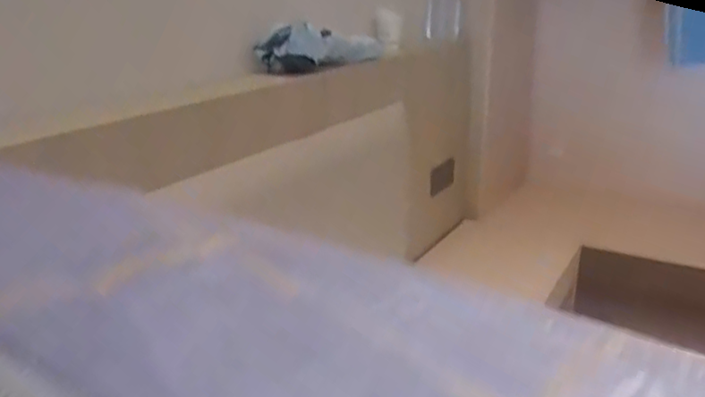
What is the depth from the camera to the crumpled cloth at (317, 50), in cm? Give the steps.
Edges: (256, 58), (379, 41)
True size across the view ≈ 25.8 cm
Apparent size = sqrt((379 - 256)^2 + (58 - 41)^2) = 124 px
Focal length ≈ 620 px
Depth = focal length * true size / apparent size = 620 * 25.8 / 124 = 129.0 cm
